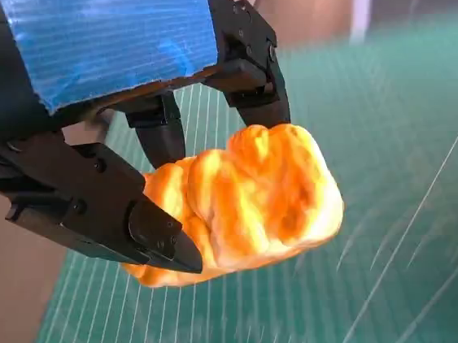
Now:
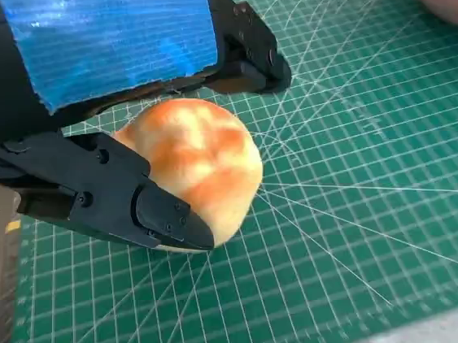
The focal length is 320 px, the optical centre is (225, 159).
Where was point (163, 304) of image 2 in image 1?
out of view
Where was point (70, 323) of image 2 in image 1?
out of view
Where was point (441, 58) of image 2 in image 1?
out of view
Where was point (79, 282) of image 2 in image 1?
out of view
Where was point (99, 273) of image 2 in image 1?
out of view
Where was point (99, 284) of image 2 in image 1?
out of view
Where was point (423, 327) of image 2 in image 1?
out of view
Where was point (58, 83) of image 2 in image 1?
on the gripper
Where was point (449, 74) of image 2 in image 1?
out of view
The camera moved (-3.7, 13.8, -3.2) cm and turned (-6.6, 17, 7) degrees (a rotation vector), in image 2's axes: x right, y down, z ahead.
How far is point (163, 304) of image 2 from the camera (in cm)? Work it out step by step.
Match in image 1: out of view, so can't triangulate
Depth ~ 14.6 cm
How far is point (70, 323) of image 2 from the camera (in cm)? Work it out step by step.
Match in image 1: out of view, so can't triangulate
Depth ~ 14.4 cm
